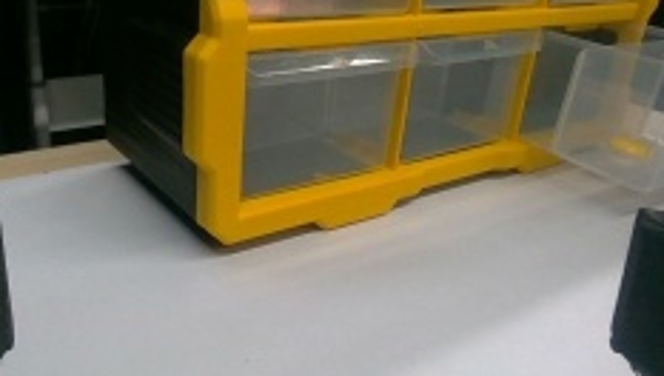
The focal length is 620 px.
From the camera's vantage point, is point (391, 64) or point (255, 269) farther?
point (391, 64)

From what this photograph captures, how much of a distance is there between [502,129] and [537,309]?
0.18m

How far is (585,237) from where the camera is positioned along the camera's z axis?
0.40 metres

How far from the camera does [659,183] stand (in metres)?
0.42

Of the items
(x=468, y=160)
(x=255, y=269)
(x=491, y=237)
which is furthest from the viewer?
(x=468, y=160)

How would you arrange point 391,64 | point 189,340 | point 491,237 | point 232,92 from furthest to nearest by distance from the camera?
point 491,237, point 391,64, point 232,92, point 189,340

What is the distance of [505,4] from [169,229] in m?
0.26

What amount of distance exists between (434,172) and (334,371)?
7.55 inches

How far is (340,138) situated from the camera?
1.201 ft

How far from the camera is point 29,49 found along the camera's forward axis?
4.382 feet

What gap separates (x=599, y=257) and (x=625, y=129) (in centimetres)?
9.1

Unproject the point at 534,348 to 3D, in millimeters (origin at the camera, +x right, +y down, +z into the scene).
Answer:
(89, 72, 289)

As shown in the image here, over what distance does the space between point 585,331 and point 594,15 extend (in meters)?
0.26

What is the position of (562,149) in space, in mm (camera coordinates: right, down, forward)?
(155, -26, 443)

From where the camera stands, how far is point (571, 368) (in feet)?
0.92

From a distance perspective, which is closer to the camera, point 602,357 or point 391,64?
point 602,357

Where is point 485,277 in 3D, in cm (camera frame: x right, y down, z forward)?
(8.0, 4.8, 34.0)

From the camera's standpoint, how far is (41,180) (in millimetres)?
384

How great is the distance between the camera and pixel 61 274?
0.30 m

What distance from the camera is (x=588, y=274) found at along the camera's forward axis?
13.95 inches

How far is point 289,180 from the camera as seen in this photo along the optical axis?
1.157 feet

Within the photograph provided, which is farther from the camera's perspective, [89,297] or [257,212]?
[257,212]

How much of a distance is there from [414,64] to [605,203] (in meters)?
0.18
